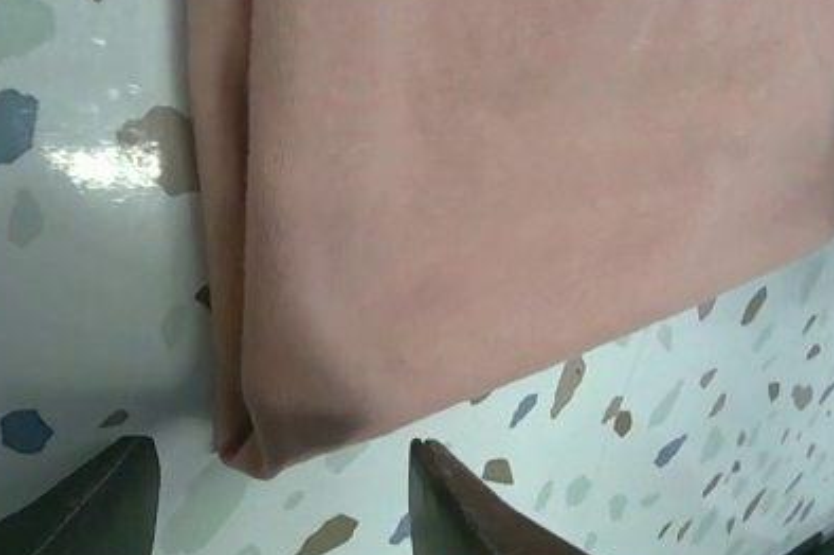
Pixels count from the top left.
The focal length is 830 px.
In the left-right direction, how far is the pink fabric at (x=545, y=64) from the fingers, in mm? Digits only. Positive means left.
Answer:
-51
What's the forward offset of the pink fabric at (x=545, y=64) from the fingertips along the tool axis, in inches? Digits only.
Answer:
2.4
